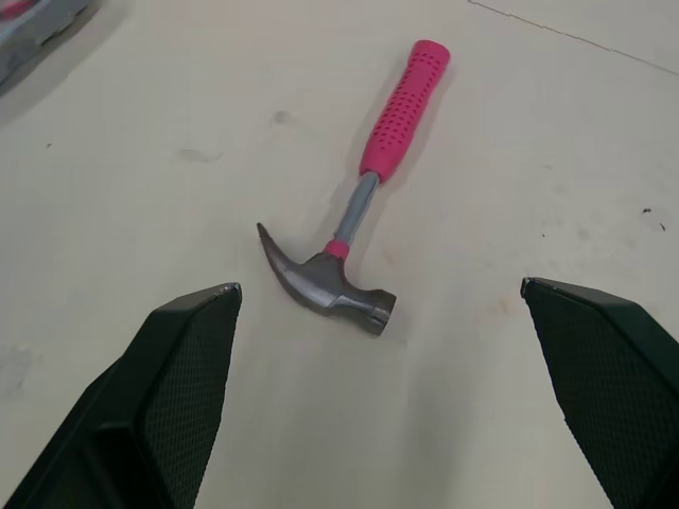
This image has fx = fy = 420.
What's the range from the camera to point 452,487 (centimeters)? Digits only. 15.9
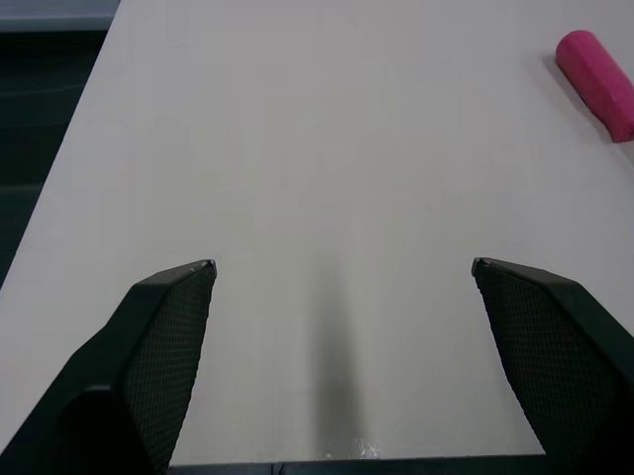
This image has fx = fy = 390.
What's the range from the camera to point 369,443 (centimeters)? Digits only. 15.3
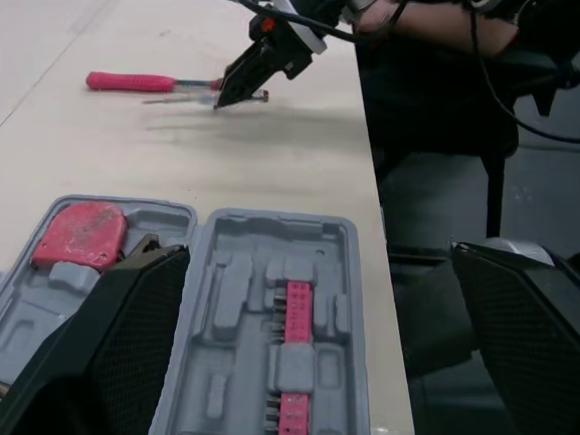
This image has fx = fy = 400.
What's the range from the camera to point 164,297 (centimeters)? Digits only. 8.4
